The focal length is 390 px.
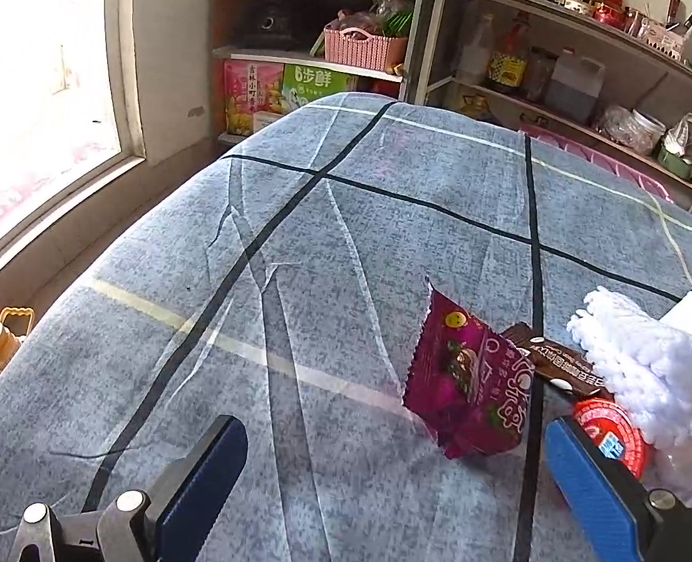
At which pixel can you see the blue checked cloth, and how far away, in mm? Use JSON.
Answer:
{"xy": [278, 347], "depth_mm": 174}

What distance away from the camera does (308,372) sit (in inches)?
6.53

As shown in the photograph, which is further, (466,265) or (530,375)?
(466,265)

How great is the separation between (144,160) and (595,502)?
1348 millimetres

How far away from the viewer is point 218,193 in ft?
0.84

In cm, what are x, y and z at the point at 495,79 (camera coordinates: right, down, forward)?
(45.1, -65.7, 104.2)

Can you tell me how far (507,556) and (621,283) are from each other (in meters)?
0.22

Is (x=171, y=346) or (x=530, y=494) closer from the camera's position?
(x=530, y=494)

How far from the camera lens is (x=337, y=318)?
18.9cm

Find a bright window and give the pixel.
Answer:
(7, 79)

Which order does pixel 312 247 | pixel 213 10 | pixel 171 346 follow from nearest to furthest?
pixel 171 346, pixel 312 247, pixel 213 10

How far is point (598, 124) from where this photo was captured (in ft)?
3.14

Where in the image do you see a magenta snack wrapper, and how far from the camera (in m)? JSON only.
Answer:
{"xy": [463, 390], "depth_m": 0.123}

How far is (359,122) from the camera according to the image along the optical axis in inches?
14.76

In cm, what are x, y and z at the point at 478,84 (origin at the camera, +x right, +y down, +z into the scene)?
(40.2, -64.4, 107.6)

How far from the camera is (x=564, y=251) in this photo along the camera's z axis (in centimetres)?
24.9

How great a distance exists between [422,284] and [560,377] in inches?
3.52

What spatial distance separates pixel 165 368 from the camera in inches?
6.30

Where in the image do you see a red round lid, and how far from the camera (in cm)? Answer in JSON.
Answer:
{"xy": [612, 430], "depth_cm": 11.3}

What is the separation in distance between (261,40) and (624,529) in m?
1.38

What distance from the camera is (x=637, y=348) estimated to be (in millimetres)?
109
